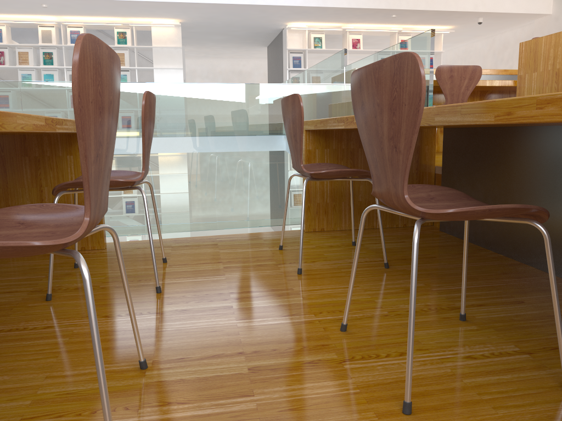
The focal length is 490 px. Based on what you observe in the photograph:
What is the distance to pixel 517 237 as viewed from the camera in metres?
2.03

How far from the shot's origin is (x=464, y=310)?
4.59ft

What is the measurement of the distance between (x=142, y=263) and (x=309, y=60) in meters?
11.1

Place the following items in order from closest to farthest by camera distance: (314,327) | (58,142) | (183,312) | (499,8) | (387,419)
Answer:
1. (387,419)
2. (314,327)
3. (183,312)
4. (58,142)
5. (499,8)

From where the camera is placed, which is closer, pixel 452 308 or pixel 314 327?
pixel 314 327

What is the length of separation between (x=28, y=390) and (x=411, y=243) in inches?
70.5

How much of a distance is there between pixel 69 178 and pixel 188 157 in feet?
1.90

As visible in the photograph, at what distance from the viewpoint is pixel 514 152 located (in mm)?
2026

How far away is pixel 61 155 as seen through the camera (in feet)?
7.37

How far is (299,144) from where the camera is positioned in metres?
1.91

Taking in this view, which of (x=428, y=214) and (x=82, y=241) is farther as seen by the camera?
(x=82, y=241)

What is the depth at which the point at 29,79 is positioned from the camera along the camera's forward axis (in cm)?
760

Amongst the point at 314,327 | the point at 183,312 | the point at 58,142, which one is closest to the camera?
the point at 314,327

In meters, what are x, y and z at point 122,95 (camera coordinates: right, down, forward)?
(-0.78, -0.57, 2.39)

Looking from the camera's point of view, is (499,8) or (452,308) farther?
(499,8)

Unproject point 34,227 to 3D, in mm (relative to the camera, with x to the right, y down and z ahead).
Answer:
(-484, 34, 956)

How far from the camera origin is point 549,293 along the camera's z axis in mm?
1633

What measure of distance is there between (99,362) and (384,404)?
0.57 metres

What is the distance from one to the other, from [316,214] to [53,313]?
1504 millimetres

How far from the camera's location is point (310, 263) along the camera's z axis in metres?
2.04

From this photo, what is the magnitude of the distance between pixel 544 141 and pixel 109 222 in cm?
199

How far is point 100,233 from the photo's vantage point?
7.65ft

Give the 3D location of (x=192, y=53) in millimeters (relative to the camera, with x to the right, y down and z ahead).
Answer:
(-2020, -3571, 11093)
